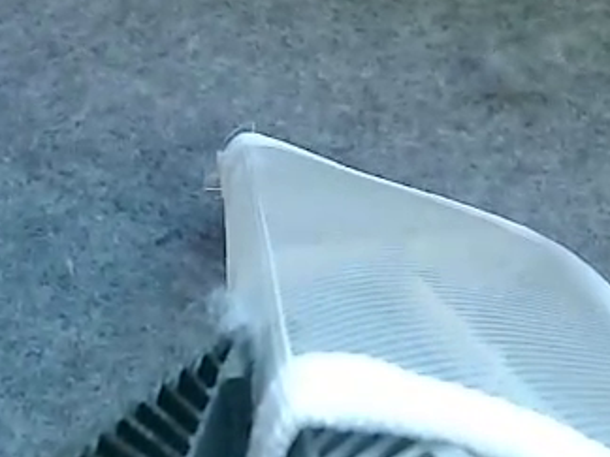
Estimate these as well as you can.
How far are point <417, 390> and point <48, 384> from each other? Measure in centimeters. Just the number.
20.3
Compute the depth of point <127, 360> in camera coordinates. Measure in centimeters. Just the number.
29.0
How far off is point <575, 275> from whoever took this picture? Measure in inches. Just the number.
11.9
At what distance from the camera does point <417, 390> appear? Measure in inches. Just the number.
4.4
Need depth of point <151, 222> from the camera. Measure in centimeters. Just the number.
31.5
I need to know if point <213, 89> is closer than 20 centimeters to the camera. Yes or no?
No.
